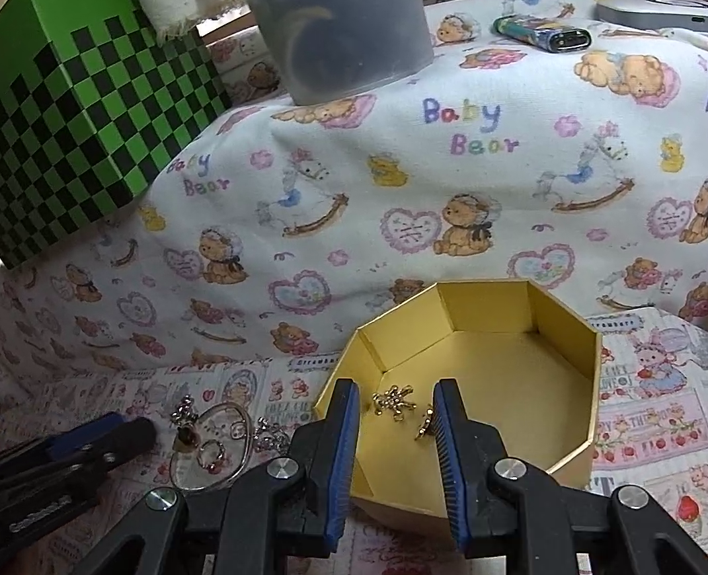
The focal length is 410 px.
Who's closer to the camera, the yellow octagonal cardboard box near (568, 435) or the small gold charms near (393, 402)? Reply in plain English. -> Should be the yellow octagonal cardboard box.
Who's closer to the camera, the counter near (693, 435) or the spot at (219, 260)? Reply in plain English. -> Should be the counter near (693, 435).
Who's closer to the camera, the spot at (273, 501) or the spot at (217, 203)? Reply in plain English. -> Should be the spot at (273, 501).
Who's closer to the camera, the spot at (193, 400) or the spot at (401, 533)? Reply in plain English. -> Should be the spot at (401, 533).
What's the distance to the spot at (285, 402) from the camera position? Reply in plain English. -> 0.231 m from the camera.
